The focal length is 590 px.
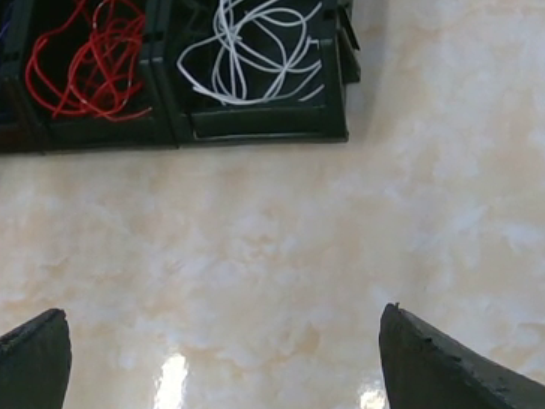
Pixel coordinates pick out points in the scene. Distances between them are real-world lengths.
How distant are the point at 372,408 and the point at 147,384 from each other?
15.7 cm

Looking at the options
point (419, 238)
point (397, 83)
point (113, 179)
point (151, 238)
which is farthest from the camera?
point (113, 179)

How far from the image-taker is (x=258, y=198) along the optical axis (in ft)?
1.36

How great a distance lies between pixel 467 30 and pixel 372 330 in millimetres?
206

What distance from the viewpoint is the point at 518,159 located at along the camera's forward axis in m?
0.36

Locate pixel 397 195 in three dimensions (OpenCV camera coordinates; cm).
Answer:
(8.0, -0.5, 38.2)

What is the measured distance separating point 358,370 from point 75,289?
22.6 centimetres

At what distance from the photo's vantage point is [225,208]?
1.381 feet

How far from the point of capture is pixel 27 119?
439 millimetres

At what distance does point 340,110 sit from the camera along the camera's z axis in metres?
0.36

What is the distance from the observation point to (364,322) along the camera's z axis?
0.36 metres

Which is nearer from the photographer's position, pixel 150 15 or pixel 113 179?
pixel 150 15

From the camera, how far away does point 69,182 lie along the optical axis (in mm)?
477

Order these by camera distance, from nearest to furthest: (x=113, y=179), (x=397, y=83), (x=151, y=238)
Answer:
(x=397, y=83) → (x=151, y=238) → (x=113, y=179)

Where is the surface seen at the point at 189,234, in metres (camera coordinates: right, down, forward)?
(-0.061, 0.022, 0.425)

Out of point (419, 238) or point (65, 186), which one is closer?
point (419, 238)

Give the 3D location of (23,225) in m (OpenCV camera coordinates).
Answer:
(-0.210, 0.018, 0.481)

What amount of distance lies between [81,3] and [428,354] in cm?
42.5

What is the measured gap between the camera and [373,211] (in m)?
0.39

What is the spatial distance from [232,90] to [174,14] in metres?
0.07

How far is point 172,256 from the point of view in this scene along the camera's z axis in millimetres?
425

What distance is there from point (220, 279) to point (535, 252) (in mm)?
199

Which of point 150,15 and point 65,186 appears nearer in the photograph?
point 150,15
